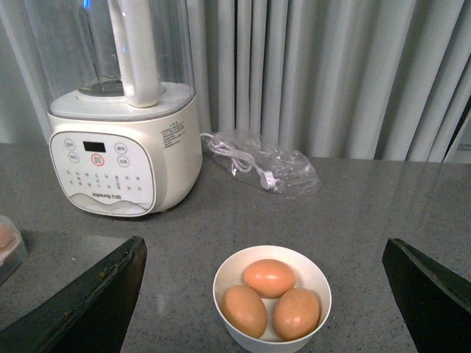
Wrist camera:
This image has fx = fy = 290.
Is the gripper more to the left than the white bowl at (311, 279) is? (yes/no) yes
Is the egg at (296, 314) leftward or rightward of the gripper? right
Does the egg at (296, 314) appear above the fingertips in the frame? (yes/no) no
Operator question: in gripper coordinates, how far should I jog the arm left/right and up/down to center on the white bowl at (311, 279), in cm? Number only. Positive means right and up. 7.4, -18.4
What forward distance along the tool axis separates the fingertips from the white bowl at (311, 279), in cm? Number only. 14.7
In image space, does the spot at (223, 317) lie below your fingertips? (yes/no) yes
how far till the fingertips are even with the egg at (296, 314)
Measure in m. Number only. 0.100
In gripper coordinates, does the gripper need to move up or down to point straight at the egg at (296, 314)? down
